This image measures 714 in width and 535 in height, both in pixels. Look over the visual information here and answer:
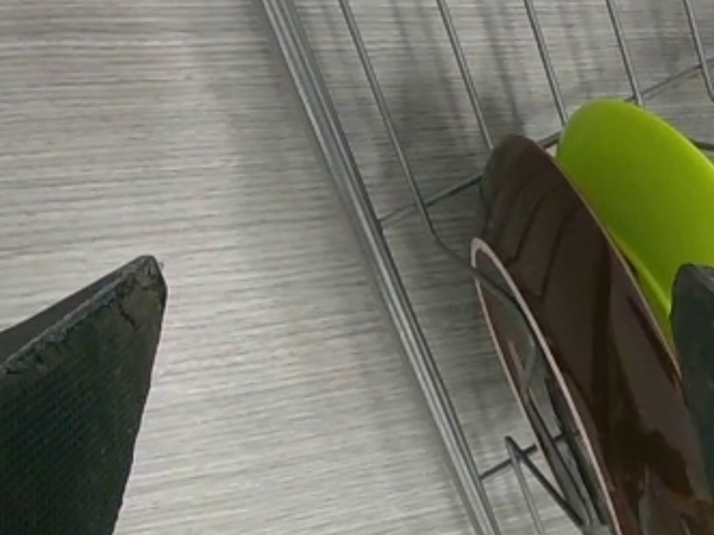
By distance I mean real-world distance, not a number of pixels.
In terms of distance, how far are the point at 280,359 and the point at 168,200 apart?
6.8cm

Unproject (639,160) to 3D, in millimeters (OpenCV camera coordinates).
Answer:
(77, -29, 221)

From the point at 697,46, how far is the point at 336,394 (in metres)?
0.19

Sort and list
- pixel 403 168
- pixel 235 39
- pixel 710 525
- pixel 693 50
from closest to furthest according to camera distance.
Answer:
pixel 710 525 → pixel 235 39 → pixel 403 168 → pixel 693 50

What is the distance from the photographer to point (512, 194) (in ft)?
0.74

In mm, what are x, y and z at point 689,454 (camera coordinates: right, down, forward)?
(71, 40, 180)

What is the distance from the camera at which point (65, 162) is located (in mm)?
264

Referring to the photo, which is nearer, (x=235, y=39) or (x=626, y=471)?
(x=626, y=471)

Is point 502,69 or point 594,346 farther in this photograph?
point 502,69

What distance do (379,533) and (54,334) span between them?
0.24 m

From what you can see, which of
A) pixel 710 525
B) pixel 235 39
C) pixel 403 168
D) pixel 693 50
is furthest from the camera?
pixel 693 50

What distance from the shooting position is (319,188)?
28.9 cm

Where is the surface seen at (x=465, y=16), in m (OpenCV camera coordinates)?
(0.038, -0.088, 0.286)

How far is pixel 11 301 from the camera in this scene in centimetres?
27.2

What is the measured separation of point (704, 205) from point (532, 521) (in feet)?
0.63

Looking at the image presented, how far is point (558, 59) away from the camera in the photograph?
0.985 feet

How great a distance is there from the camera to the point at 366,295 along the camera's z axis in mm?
305

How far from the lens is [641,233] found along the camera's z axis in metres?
0.22

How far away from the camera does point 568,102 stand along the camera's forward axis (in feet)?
1.01

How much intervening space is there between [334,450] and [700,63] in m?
0.20

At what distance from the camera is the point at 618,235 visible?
23.2 centimetres

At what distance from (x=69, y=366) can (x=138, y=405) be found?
31 millimetres

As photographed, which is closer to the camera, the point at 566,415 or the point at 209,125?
the point at 566,415
